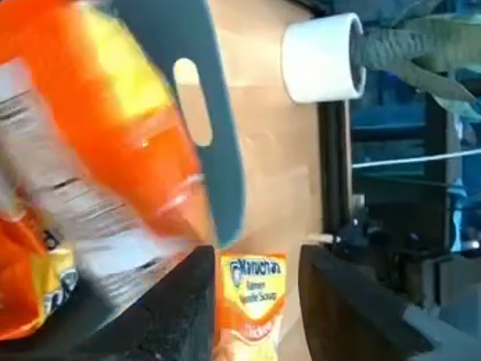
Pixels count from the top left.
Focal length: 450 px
How far ahead, along the approach direction, is the orange Maruchan noodle packet at (251,278) from the gripper fingers?
(A) 70 centimeters
(B) 22 centimeters
(C) 125 centimeters
(D) 40 centimeters
Answer:
B
In the hand cam, gripper up or down to aim squarely at the orange Maruchan noodle packet at (251,278)?
(A) down
(B) up
Answer:
A
